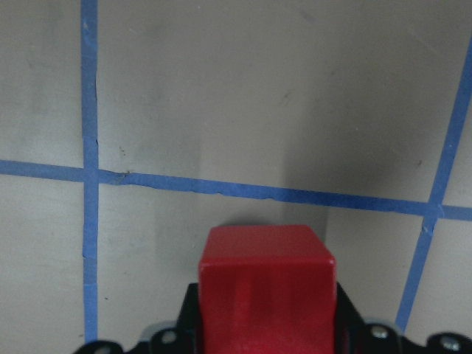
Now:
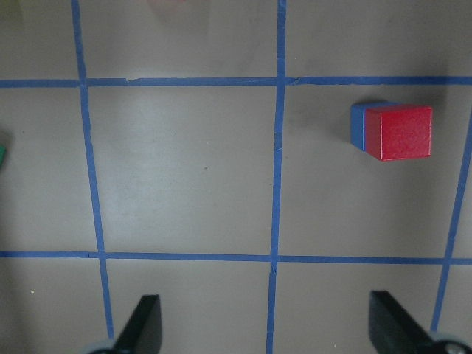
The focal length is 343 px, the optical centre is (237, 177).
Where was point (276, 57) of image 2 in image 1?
[83, 135]
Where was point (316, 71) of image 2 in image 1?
[153, 165]
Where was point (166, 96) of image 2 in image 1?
out of view
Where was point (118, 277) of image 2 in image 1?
out of view
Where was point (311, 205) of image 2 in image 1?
out of view
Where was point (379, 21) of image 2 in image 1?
[266, 94]
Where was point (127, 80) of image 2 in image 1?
out of view
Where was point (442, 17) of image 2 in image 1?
[376, 99]
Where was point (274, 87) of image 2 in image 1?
[81, 184]
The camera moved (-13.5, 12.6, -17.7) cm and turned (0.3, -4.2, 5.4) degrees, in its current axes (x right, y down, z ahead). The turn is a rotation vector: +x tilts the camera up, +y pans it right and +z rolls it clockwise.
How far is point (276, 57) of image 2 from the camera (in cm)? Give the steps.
In image 1: (83, 135)
Lens distortion: small
Corrected for the turn = (83, 135) rotated by (-0.3, 4.2, -5.4) degrees = (109, 151)
Shift in x = 109 − 276 = -167 px
Pixels from centre = 109 − 237 = -128 px
Depth = (focal length × move right − pixels from centre × move ahead) ÷ shift = (343 × (-13.5) − (-128) × (-17.7)) ÷ (-167) = (-4630.5 − 2265.6) ÷ (-167) = -6896.1 ÷ (-167) = 41.3 cm
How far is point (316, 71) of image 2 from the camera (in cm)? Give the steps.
In image 1: (153, 165)
Lens distortion: small
Corrected for the turn = (153, 165) rotated by (-0.3, 4.2, -5.4) degrees = (179, 174)
Shift in x = 179 − 316 = -137 px
Pixels from centre = 179 − 237 = -58 px
Depth = (focal length × move right − pixels from centre × move ahead) ÷ shift = (343 × (-13.5) − (-58) × (-17.7)) ÷ (-137) = (-4630.5 − 1026.6) ÷ (-137) = -5657.1 ÷ (-137) = 41.3 cm
